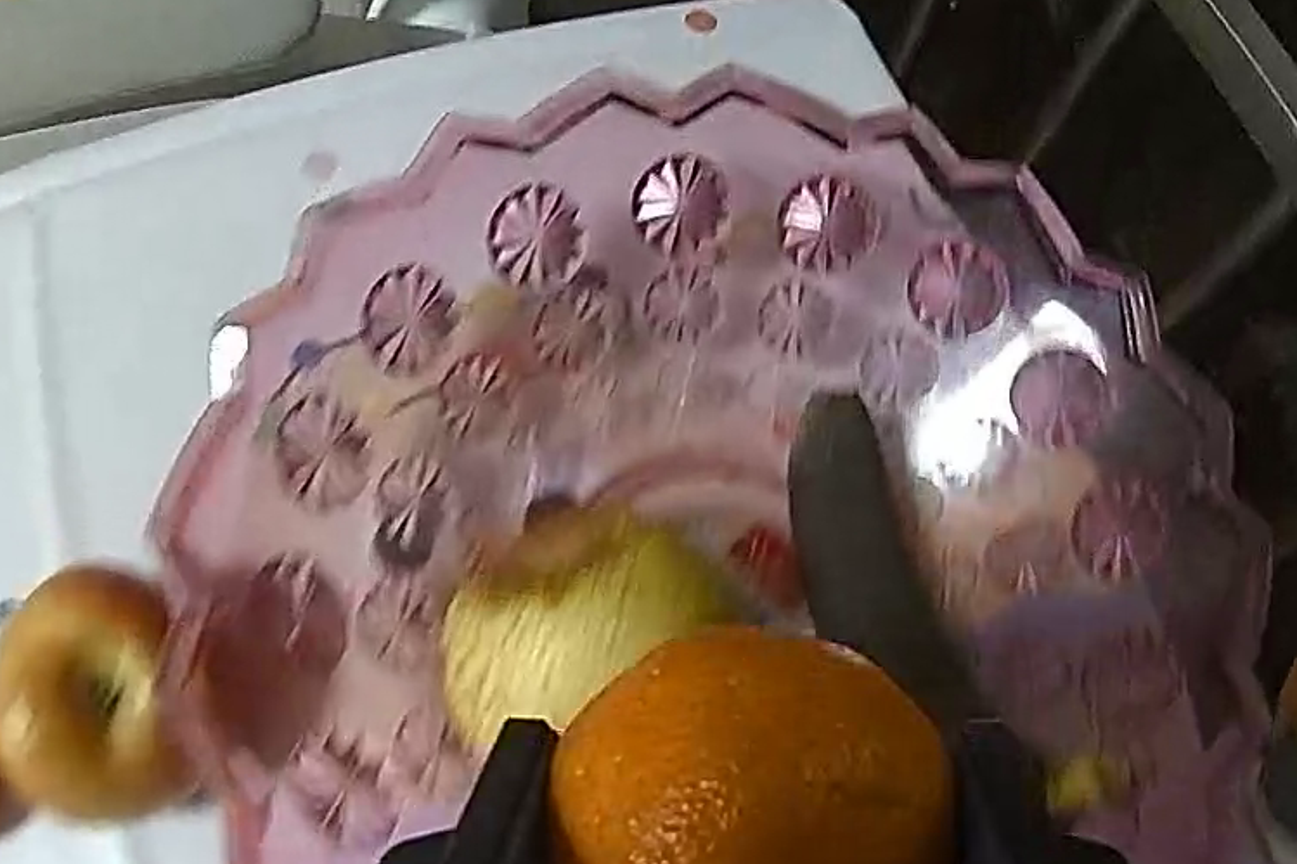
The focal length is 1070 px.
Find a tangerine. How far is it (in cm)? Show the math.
Location: (750, 805)
Edge pixels: (551, 830), (953, 830)
Apparent size = 953 - 551 = 402 px
True size ≈ 3.9 cm
Depth = focal length · true size / apparent size = 1070 · 3.9 / 402 = 10.4 cm
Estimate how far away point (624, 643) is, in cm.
22.6
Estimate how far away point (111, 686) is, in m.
0.218
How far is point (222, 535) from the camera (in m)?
0.225
